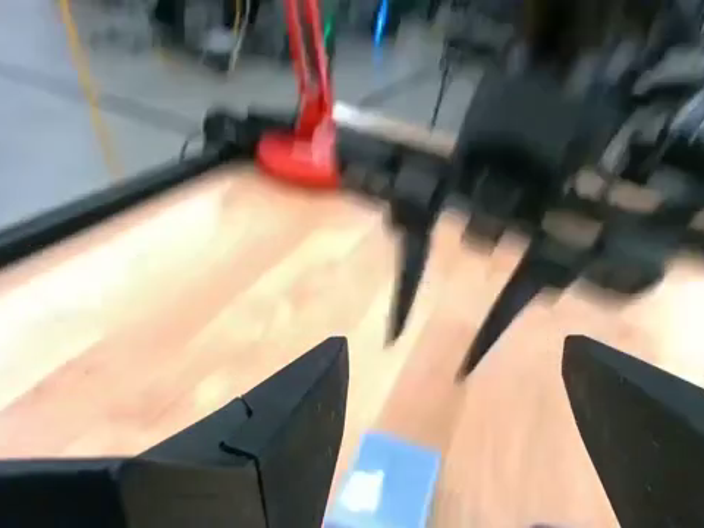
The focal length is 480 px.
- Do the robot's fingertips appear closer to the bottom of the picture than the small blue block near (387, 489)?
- no
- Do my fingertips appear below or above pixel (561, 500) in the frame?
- above
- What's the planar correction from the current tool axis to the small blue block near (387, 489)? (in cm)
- left by 2.1 centimeters / down by 12.5 centimeters
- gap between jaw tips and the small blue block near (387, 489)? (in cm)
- 15.2 centimeters
